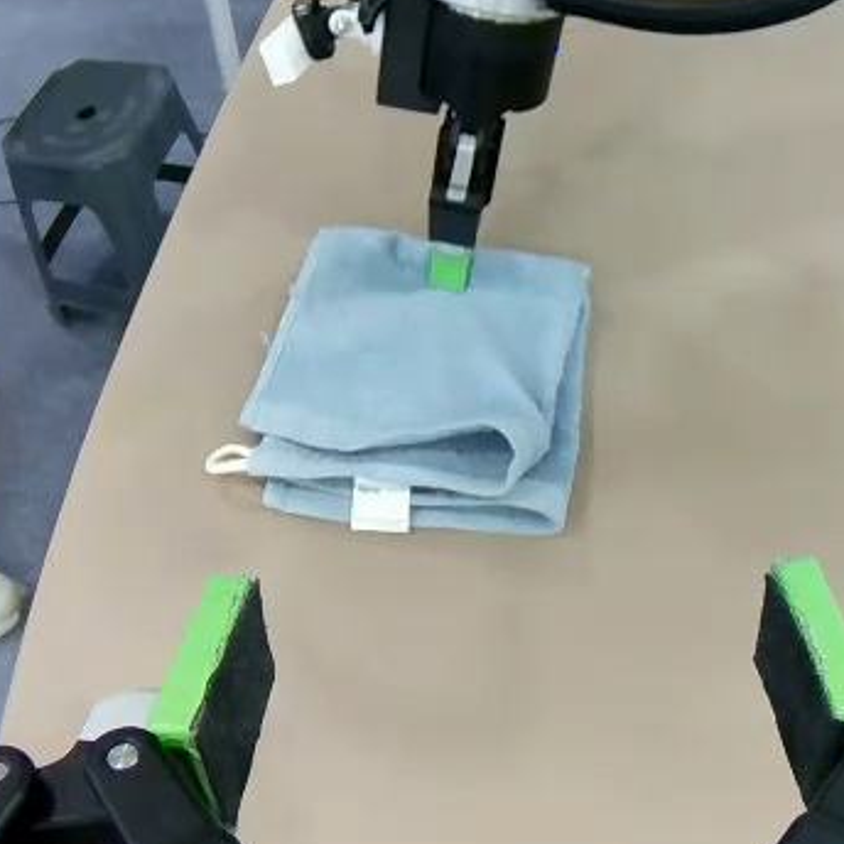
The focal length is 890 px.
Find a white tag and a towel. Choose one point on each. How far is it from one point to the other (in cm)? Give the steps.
White tag: at (381, 504), depth ≈ 47.7 cm
Towel: at (398, 381), depth ≈ 50.7 cm
Difference across the image ≈ 6.6 cm
Depth difference = 50.7 - 47.7 = 3.0 cm
Total distance = √(difference across the image² + depth difference²) = √(6.6² + 3.0²) = 7.2 cm
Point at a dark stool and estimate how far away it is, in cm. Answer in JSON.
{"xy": [92, 141], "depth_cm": 128.9}
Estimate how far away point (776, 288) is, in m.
0.577
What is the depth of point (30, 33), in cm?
215.2
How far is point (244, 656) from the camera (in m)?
0.122
